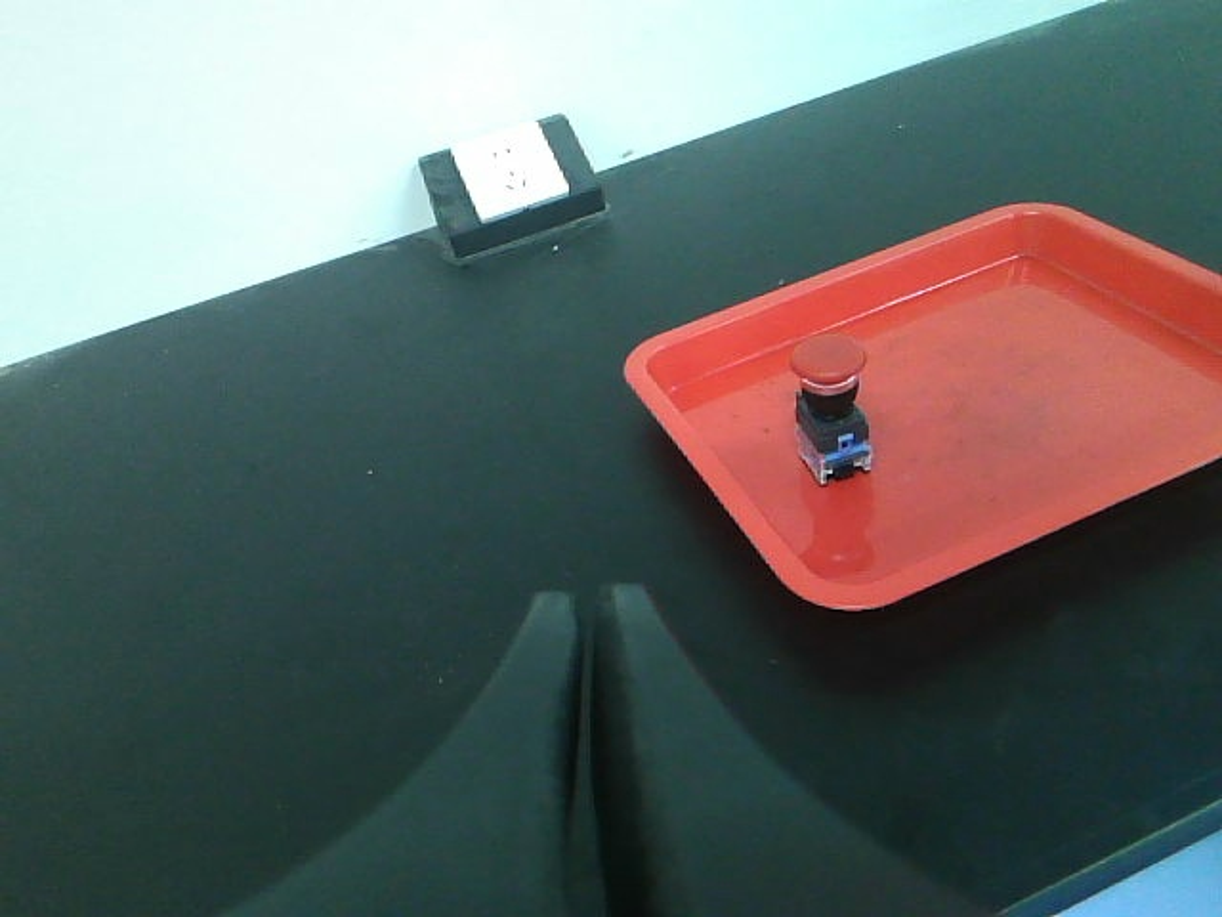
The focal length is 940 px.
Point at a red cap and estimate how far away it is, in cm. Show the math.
Position in the image: (829, 362)
Edge pixels: (791, 364), (863, 364)
Size in the image = 863 - 791 = 72 px
Physical size ≈ 3.6 cm
Depth = focal length × physical size / size in the image = 940 × 3.6 / 72 = 47.0 cm
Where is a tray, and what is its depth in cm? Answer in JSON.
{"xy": [1041, 381], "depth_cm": 55.0}
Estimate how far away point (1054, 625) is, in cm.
42.1
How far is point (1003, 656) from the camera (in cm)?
41.4
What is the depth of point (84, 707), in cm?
49.5
